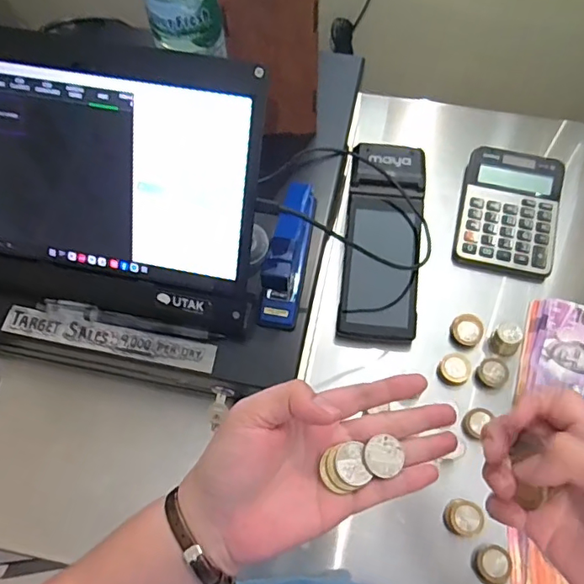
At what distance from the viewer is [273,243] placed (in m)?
0.45

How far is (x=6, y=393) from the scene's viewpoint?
0.55 metres

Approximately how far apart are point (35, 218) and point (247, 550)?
0.32 metres

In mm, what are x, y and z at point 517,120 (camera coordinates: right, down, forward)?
(434, -328, 1025)

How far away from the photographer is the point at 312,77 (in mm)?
480

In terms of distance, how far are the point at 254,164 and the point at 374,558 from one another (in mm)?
535

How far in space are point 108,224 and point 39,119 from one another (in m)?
0.09

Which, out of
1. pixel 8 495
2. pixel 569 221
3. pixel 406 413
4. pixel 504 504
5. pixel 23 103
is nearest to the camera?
pixel 504 504

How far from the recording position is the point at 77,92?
0.40m

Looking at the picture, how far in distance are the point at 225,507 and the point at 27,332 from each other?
0.28m

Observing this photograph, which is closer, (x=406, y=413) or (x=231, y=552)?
(x=231, y=552)

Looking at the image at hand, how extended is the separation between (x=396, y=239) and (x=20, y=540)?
1.674ft

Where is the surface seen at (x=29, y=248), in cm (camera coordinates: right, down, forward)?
(-22.4, -3.6, 45.1)

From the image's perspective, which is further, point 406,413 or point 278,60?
point 278,60

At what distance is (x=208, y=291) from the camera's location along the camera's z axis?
43.3 centimetres

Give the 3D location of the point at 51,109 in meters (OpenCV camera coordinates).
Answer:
(-0.184, -0.139, 0.410)

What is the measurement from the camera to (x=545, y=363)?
1.731ft

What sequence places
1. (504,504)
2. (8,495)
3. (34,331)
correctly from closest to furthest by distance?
1. (504,504)
2. (34,331)
3. (8,495)

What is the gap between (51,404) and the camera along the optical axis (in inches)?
22.38

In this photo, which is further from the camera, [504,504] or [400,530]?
[400,530]

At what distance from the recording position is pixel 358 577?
661mm

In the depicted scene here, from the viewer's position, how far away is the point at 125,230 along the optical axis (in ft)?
1.40

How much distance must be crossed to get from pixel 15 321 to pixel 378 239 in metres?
0.36
